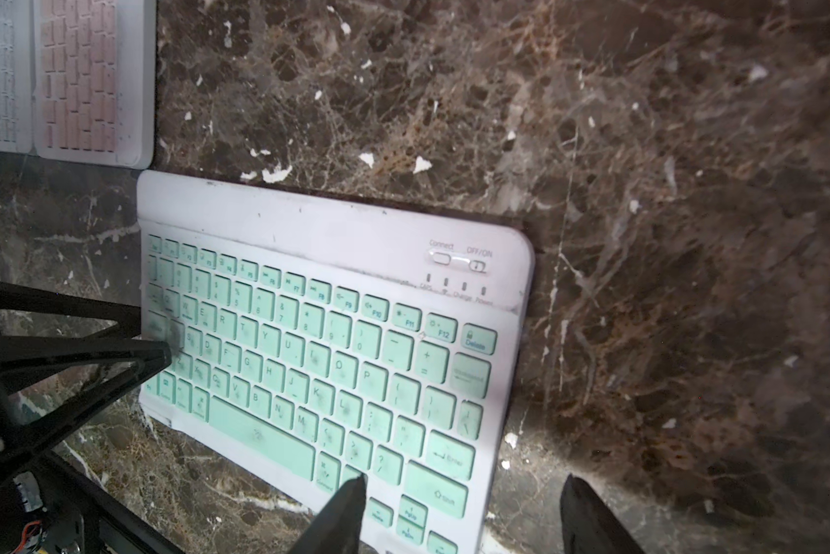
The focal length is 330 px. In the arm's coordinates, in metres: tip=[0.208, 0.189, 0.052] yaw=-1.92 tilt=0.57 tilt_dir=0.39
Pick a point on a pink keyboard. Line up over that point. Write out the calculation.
Pink keyboard: at (79, 23)
Going straight down, the gripper lands at: (501, 437)
Error right in the image ~ -0.290 m
Error up in the image ~ 0.216 m
Image right, in the arm's axes = (cos(yaw), sin(yaw)) = (cos(-1.92), sin(-1.92)) = (-0.342, -0.940)
Image up, in the arm's axes = (-sin(yaw), cos(yaw)) = (0.940, -0.342)
Move = error right * image right + error up * image up = -0.290 * (-0.342, -0.940) + 0.216 * (0.940, -0.342) = (0.302, 0.199) m
Goal = tip + move = (0.208, 0.189) + (0.302, 0.199) = (0.510, 0.388) m
Distance to move = sqrt(0.302**2 + 0.199**2) = 0.362 m
Lined up already (within 0.02 m)? 0.362 >= 0.02, so no
